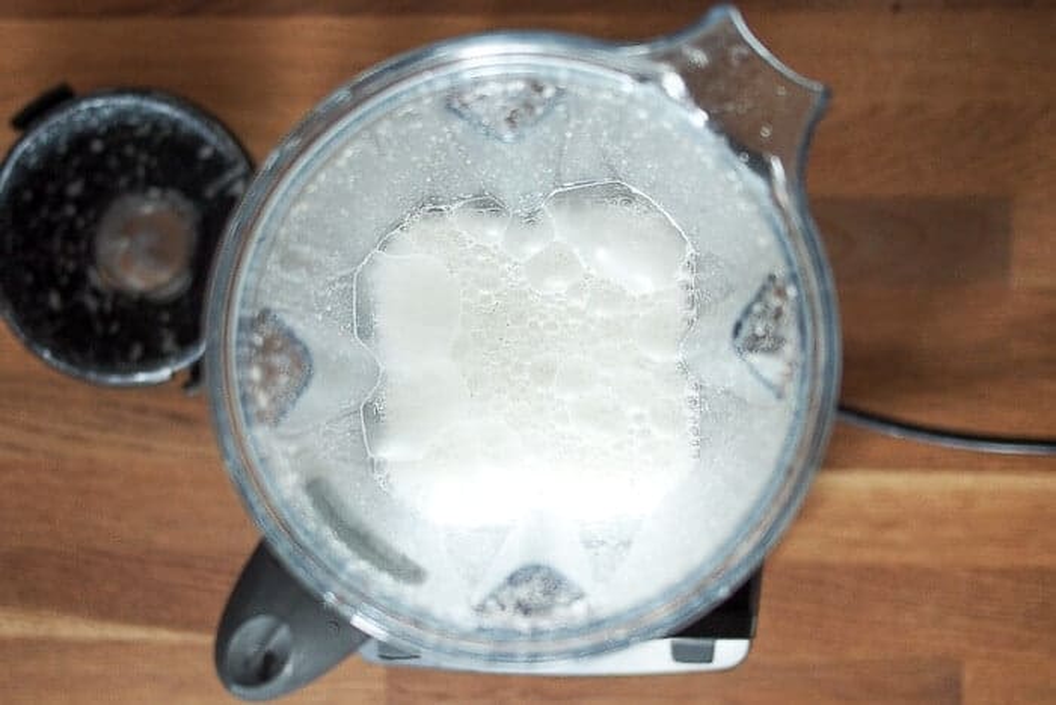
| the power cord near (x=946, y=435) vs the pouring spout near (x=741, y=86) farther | power cord |
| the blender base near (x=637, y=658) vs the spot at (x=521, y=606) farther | blender base near (x=637, y=658) |
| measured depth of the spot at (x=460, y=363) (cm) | 56.3 |
